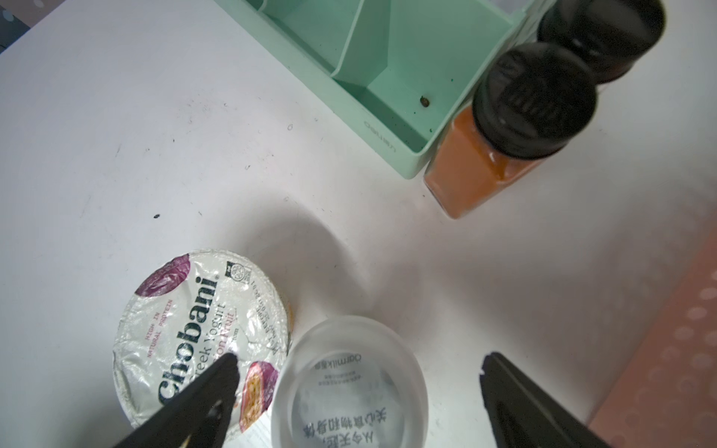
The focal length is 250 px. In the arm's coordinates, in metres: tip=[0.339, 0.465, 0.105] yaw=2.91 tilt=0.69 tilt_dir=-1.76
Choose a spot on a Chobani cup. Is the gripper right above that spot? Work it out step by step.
Chobani cup: at (205, 308)
Going straight down, the gripper lands at: (361, 353)
Gap right in the picture ~ -0.087 m
Gap up in the picture ~ 0.015 m
Picture right, in the arm's axes = (cos(yaw), sin(yaw)) = (cos(2.91), sin(2.91)) = (-0.973, 0.230)
Picture up, in the arm's axes = (-sin(yaw), cos(yaw)) = (-0.230, -0.973)
Move = gap right * picture right + gap up * picture up = -0.087 * (-0.973, 0.230) + 0.015 * (-0.230, -0.973) = (0.081, -0.035) m
Goal = tip + move = (0.339, 0.465) + (0.081, -0.035) = (0.420, 0.430) m
Distance to move = sqrt(0.081**2 + (-0.035)**2) = 0.088 m
Lined up (within 0.02 m)? 0.088 >= 0.02, so no
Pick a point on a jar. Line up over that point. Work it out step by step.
Jar: at (531, 108)
Going straight down, the gripper lands at: (361, 353)
Gap right in the picture ~ 0.067 m
Gap up in the picture ~ 0.092 m
Picture right, in the arm's axes = (cos(yaw), sin(yaw)) = (cos(2.91), sin(2.91)) = (-0.973, 0.230)
Picture up, in the arm's axes = (-sin(yaw), cos(yaw)) = (-0.230, -0.973)
Move = gap right * picture right + gap up * picture up = 0.067 * (-0.973, 0.230) + 0.092 * (-0.230, -0.973) = (-0.086, -0.074) m
Goal = tip + move = (0.339, 0.465) + (-0.086, -0.074) = (0.253, 0.391) m
Distance to move = sqrt((-0.086)**2 + (-0.074)**2) = 0.113 m
Lined up to begin with (within 0.02 m)? 0.113 >= 0.02, so no
